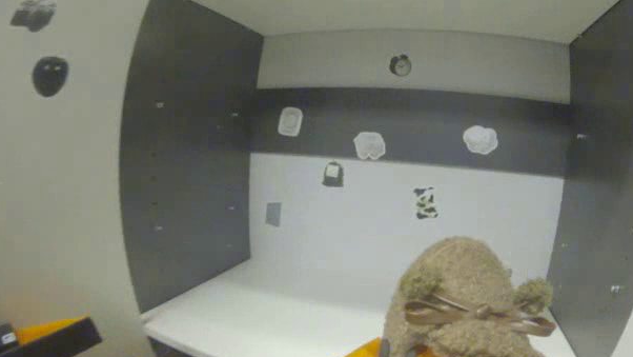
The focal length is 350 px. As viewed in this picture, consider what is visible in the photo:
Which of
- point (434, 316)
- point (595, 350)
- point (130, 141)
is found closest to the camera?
point (434, 316)

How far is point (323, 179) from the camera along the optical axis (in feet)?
1.725

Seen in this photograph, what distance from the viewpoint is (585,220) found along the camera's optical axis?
287 millimetres

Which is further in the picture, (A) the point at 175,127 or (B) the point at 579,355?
(A) the point at 175,127

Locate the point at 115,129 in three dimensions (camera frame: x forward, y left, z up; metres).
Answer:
(0.299, 0.211, 0.059)

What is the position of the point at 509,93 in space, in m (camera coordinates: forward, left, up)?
(0.402, -0.262, 0.143)

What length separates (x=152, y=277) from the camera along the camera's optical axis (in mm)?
367

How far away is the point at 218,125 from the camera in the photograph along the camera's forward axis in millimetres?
481

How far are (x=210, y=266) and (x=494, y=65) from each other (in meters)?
0.537

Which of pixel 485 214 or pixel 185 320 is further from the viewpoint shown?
pixel 485 214

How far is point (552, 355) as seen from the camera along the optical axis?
0.247 meters

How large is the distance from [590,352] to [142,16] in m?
0.604

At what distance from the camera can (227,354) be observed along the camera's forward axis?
292 millimetres

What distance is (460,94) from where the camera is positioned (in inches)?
16.99

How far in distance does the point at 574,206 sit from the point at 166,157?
513mm

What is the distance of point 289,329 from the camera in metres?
0.354

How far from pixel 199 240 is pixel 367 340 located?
0.914 feet

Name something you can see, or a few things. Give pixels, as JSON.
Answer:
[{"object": "fuzzy brown slipper", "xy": [470, 302]}]
